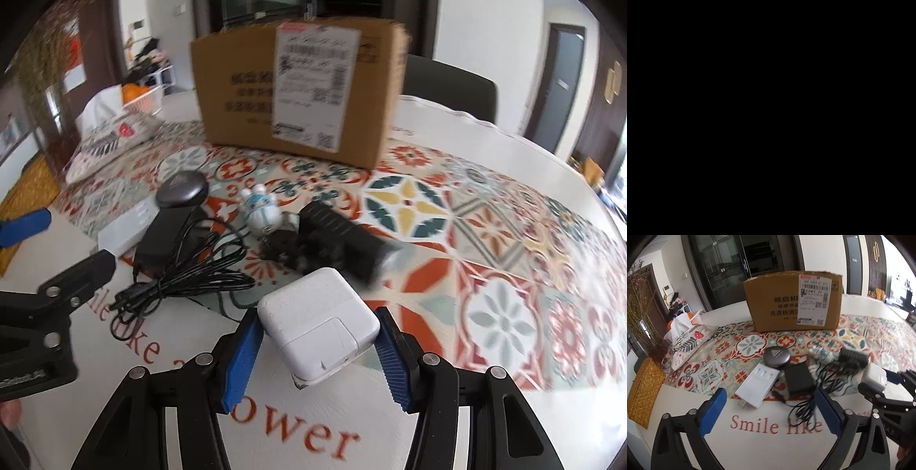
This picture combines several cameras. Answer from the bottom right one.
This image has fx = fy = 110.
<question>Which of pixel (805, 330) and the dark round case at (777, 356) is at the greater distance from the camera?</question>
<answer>pixel (805, 330)</answer>
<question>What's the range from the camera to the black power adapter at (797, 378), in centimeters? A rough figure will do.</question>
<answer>about 17 cm</answer>
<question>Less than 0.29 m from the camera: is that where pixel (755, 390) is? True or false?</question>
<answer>true</answer>
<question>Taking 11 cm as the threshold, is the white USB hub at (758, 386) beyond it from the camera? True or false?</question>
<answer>true</answer>
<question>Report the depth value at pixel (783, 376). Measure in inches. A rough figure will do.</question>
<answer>about 8 in</answer>
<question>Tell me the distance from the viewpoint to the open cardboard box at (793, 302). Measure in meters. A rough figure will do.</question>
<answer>about 0.23 m</answer>
